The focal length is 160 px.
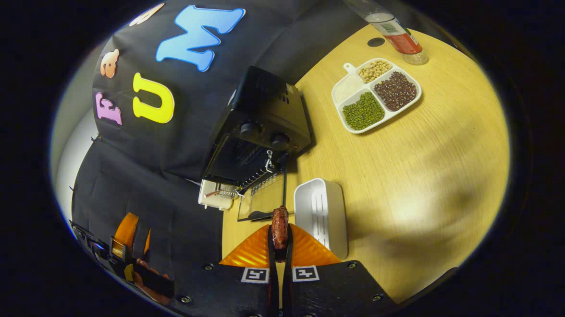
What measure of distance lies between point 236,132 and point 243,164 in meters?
0.278

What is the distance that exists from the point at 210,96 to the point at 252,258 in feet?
2.170

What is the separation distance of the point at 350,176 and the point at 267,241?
0.168 metres

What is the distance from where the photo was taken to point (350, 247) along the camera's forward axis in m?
0.166

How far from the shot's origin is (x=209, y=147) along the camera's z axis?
33.5cm

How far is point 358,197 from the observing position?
7.62 inches

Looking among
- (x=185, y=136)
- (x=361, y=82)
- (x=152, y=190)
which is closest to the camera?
(x=361, y=82)

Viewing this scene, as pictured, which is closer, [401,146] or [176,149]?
[401,146]

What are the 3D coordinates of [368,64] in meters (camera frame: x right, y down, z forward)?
(0.157, -0.192, 0.198)

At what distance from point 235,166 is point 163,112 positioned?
526 mm

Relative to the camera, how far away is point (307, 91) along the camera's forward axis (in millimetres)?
409

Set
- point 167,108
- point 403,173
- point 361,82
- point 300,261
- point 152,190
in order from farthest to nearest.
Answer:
point 152,190
point 167,108
point 361,82
point 403,173
point 300,261

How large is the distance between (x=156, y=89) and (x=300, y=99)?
652 millimetres

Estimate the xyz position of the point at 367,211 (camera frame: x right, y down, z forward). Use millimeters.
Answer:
(113, 79, 172)

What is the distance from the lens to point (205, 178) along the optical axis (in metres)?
0.462

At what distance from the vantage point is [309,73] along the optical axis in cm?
43.3

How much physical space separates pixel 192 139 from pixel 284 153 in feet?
2.124

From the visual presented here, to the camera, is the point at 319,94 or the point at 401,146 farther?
the point at 319,94

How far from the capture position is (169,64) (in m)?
0.380

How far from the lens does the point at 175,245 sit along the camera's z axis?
33.96 inches

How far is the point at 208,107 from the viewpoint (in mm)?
595

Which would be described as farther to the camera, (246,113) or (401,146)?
(246,113)

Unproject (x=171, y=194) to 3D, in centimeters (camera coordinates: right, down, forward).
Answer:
(-86.0, 32.1, 95.2)
